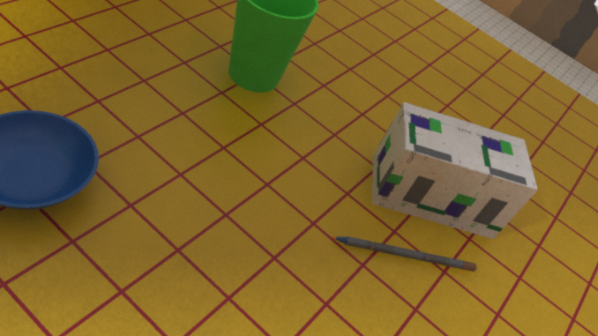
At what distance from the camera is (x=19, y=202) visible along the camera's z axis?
437 mm

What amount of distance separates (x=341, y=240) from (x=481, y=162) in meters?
0.141

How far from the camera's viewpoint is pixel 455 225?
0.566 m

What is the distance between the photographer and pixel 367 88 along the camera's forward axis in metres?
0.681

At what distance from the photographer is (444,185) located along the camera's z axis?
1.740 feet

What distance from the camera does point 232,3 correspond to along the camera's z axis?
28.22 inches

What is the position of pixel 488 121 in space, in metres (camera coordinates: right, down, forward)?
(0.226, -0.056, 0.710)

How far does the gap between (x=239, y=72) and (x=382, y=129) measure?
16.6cm

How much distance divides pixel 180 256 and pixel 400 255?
0.192 meters

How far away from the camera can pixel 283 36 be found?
55.7 centimetres

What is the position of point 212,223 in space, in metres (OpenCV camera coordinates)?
(-0.072, 0.046, 0.486)

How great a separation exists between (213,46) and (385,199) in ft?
0.853

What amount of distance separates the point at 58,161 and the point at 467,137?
35.8 cm

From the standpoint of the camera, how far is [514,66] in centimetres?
82.2

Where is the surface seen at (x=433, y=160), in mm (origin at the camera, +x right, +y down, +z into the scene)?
(116, -6, 511)

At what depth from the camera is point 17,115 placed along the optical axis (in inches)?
18.43

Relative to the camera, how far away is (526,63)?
0.839m
